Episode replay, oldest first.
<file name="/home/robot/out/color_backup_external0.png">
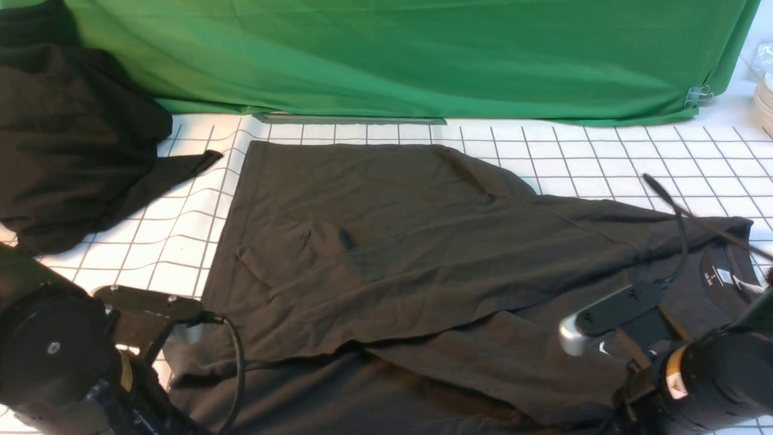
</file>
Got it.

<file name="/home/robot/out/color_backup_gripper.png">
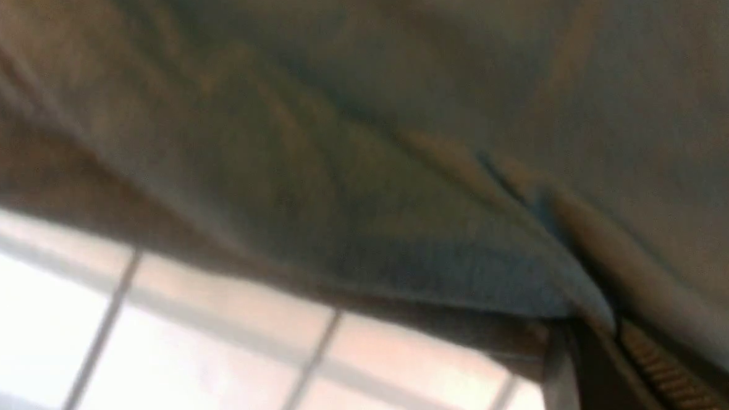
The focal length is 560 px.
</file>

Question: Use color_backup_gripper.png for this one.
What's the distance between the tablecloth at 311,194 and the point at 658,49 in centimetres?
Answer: 8.9 centimetres

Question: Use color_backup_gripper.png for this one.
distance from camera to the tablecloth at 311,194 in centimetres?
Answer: 12.9 centimetres

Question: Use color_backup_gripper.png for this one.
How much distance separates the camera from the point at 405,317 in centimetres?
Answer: 13.7 centimetres

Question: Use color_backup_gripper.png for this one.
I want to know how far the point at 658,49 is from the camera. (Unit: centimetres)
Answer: 13.2 centimetres

